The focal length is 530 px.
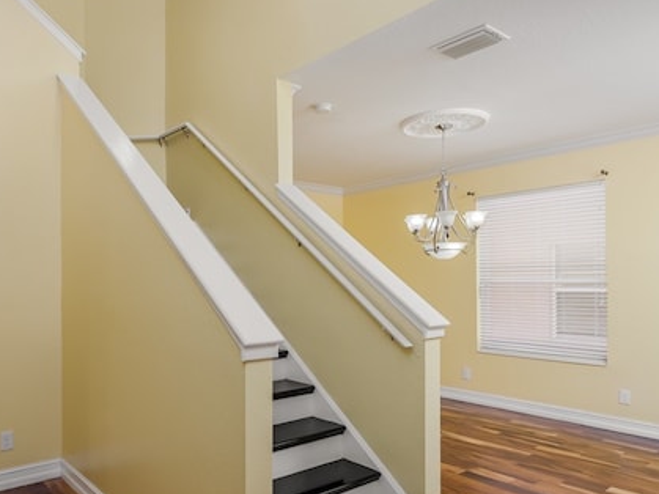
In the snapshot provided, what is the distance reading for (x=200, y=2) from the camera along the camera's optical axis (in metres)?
3.95

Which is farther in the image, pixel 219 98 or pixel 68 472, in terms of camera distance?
pixel 219 98

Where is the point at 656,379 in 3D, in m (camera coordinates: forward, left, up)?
(4.65, -2.58, -1.05)

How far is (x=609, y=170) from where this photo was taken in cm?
488

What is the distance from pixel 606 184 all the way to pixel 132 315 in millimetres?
4216

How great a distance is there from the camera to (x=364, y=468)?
2.83 meters

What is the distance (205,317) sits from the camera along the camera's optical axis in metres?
2.01

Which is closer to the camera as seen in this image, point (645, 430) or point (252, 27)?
point (252, 27)

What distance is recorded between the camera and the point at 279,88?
3260 millimetres

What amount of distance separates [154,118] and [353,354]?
276 centimetres

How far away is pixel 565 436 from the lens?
4652mm

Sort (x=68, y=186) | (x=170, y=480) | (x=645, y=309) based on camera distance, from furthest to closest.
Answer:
(x=645, y=309) > (x=68, y=186) > (x=170, y=480)

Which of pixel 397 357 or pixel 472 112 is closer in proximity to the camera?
pixel 397 357

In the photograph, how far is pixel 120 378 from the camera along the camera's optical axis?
2.64 meters

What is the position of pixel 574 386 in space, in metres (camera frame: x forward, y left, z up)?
(5.10, -2.15, -1.23)

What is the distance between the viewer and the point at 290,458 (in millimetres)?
2674

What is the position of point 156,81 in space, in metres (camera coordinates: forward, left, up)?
(4.43, 1.52, 1.45)

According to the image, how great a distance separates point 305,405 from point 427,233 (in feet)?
10.5

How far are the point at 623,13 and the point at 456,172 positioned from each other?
344cm

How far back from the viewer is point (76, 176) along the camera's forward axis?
3.13 meters

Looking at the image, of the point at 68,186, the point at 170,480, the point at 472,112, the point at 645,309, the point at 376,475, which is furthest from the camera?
the point at 645,309

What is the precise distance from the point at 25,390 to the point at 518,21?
3.45 metres

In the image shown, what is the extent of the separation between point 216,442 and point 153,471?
2.03 ft
